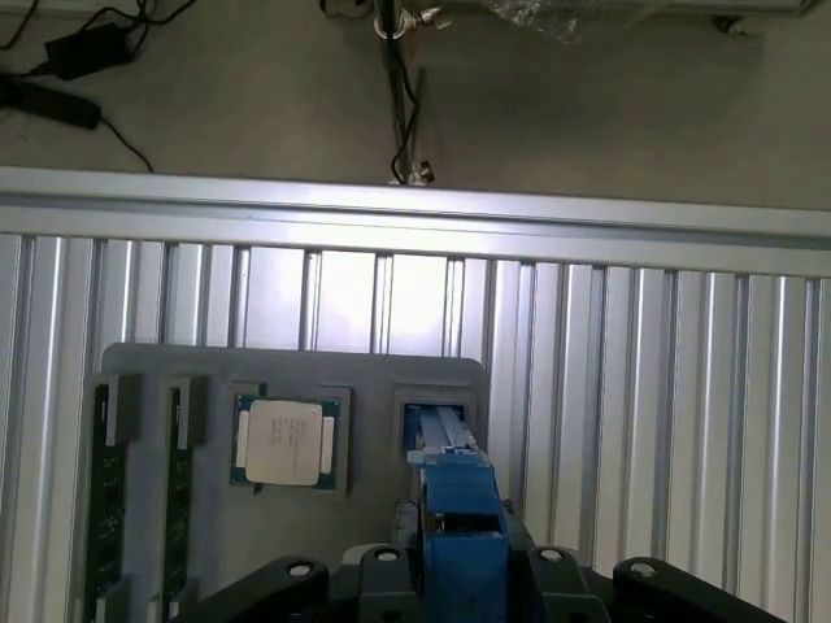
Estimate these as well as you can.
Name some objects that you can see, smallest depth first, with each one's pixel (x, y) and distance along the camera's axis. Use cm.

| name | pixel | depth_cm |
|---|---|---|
| green ram module | [104, 549] | 25.2 |
| green ram module | [179, 473] | 25.6 |
| gray plastic tray | [234, 531] | 26.6 |
| black power adapter | [85, 52] | 109.6 |

